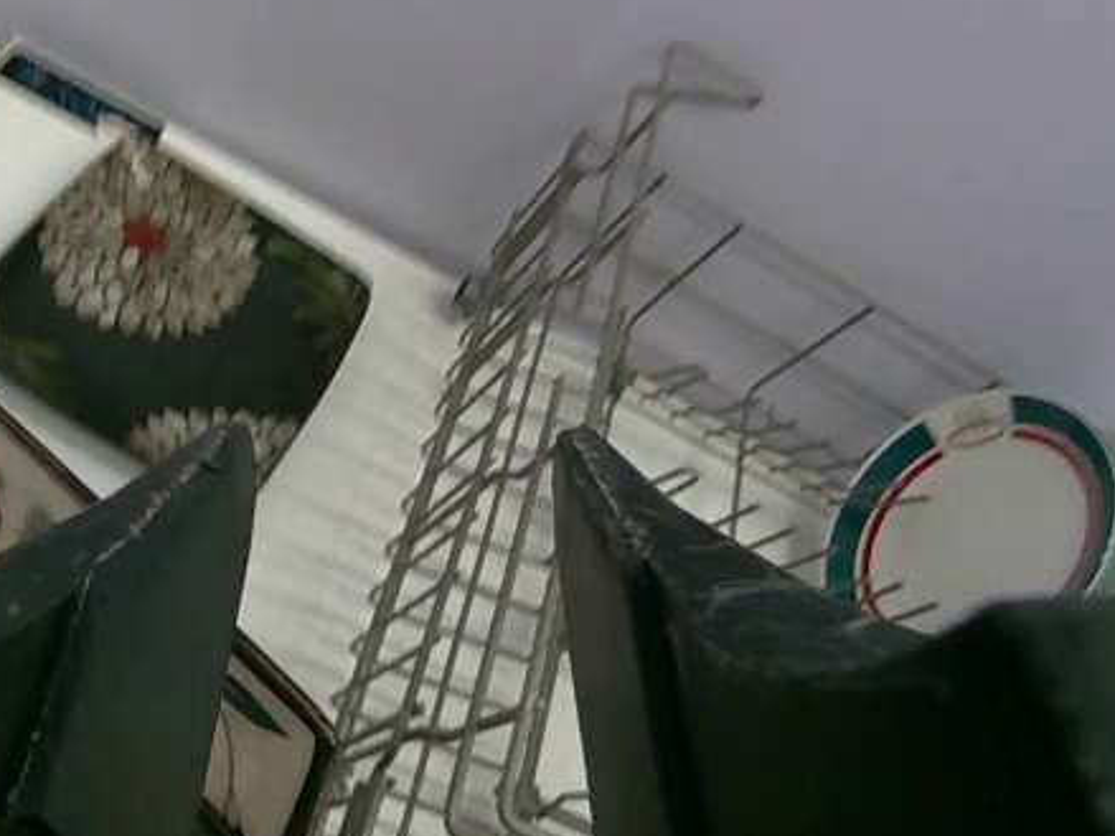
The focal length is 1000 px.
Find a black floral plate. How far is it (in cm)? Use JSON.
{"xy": [158, 311], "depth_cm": 59.5}
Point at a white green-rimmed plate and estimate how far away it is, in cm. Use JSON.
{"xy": [989, 501], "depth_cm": 61.9}
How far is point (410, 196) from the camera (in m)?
0.69
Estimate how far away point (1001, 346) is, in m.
0.66
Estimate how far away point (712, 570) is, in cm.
8.8
